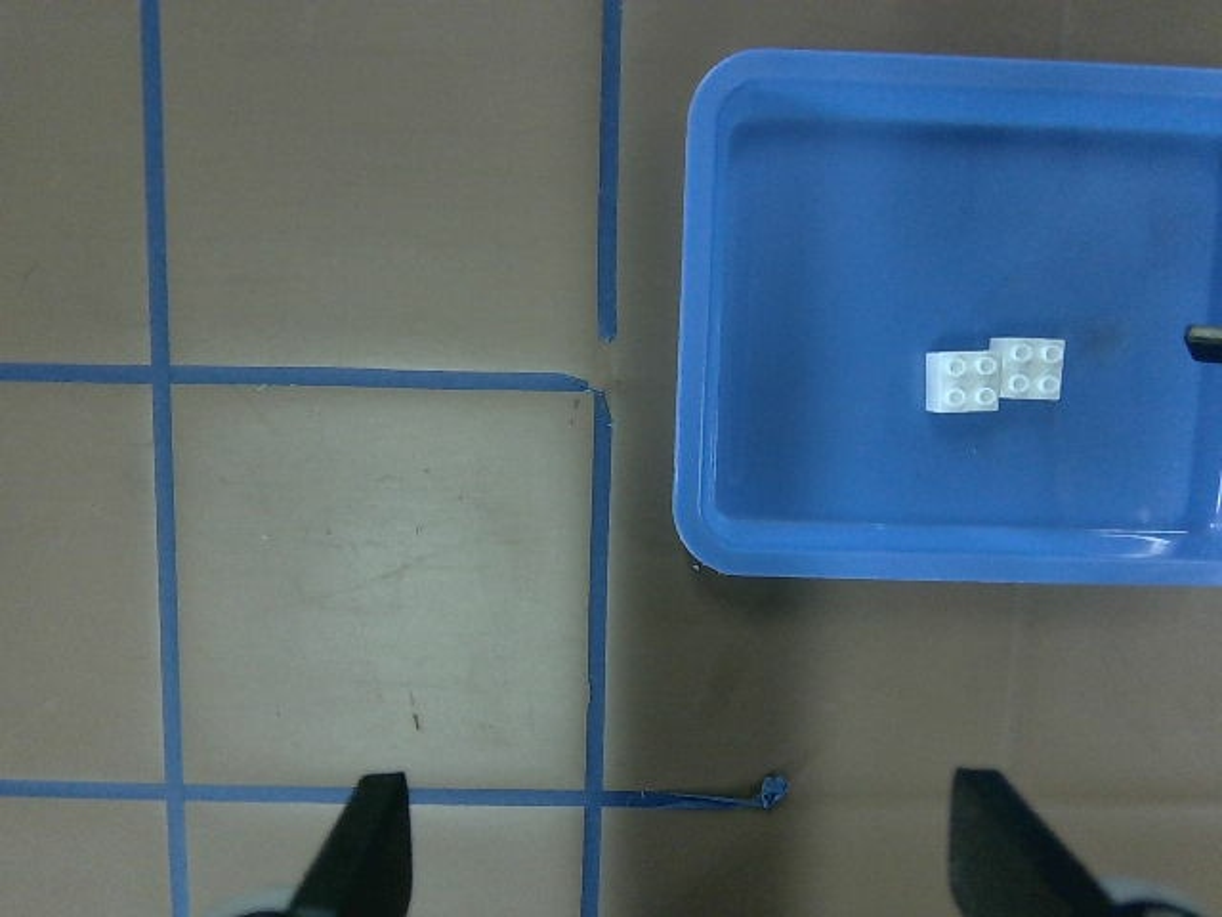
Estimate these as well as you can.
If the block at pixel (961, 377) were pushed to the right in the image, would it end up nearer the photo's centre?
no
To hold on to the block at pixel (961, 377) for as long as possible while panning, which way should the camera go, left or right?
right
